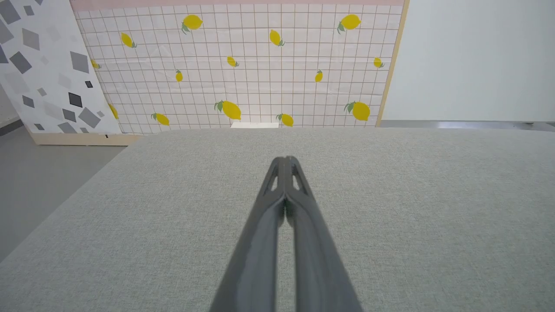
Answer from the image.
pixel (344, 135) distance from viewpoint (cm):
43.0
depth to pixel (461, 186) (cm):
28.9
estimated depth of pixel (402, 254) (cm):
21.0
